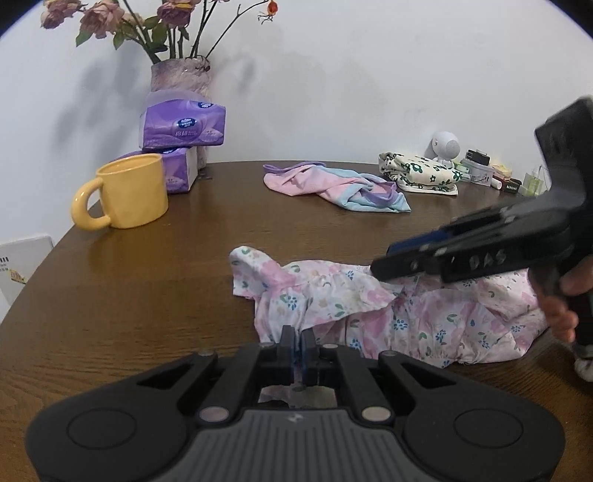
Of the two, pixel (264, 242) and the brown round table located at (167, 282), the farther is pixel (264, 242).
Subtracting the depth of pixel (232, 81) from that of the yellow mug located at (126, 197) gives -0.229 meters.
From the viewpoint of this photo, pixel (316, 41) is 0.487 meters away.
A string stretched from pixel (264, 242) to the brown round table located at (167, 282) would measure 0.111 meters.
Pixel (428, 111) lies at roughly 0.626 meters from the camera.
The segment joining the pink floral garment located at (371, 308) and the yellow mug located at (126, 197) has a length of 0.304 meters.
